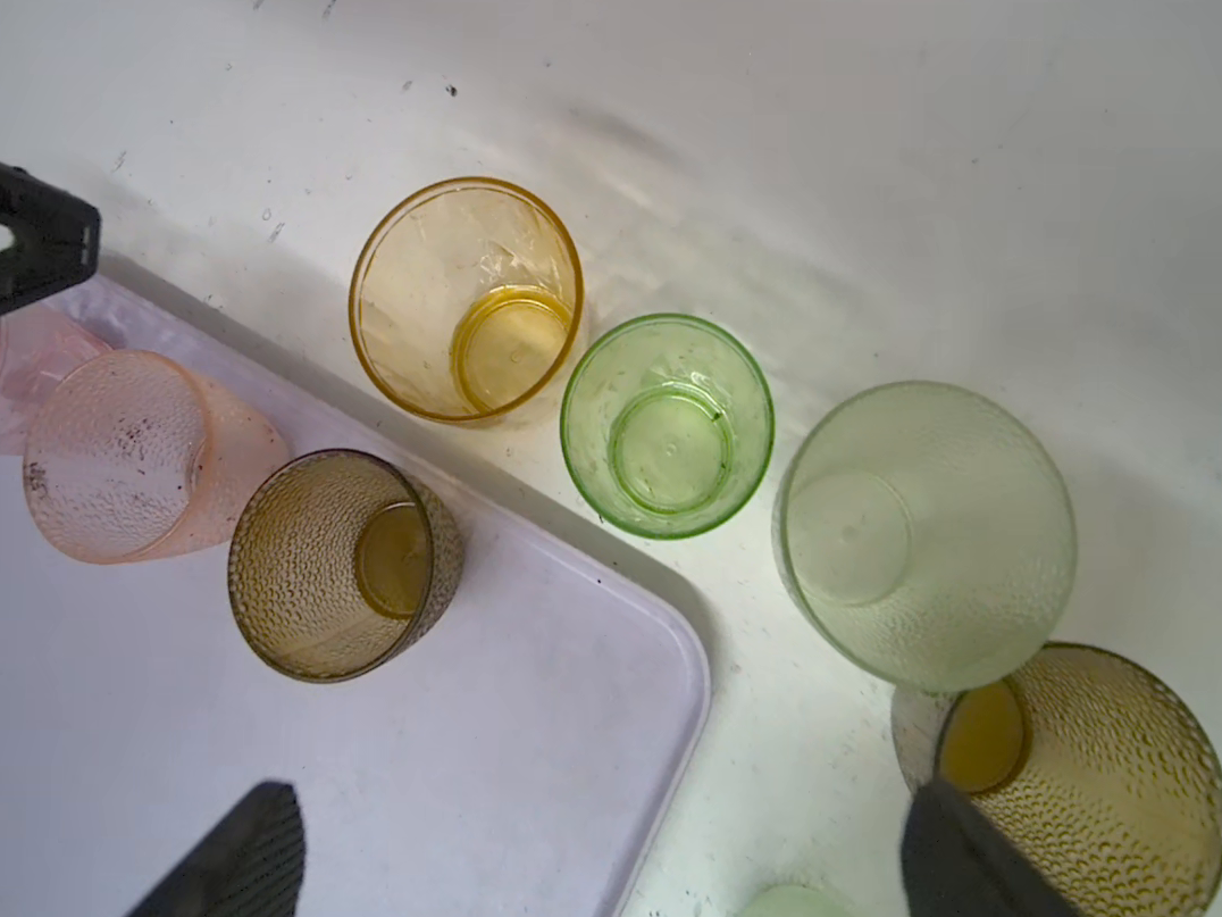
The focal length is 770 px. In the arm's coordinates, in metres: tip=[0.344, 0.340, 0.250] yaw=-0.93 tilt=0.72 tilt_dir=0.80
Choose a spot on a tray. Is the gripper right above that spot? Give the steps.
Tray: at (21, 717)
Going straight down, the gripper lands at: (677, 651)
Gap right in the image ≈ -0.295 m
Gap up in the image ≈ -0.027 m
Image right, in the arm's axes = (cos(yaw), sin(yaw)) = (cos(-0.93), sin(-0.93)) = (0.598, -0.802)
Image up, in the arm's axes = (-sin(yaw), cos(yaw)) = (0.802, 0.598)
Move = gap right · image right + gap up · image up = -0.295 · (0.598, -0.802) + (-0.027) · (0.802, 0.598) = (-0.198, 0.220) m
New position = tip + move = (0.344, 0.340) + (-0.198, 0.220) = (0.146, 0.560) m
Distance to move = √((-0.198)² + 0.220²) = 0.296 m
Lined up (within 0.02 m)? 0.296 ≥ 0.02, so no
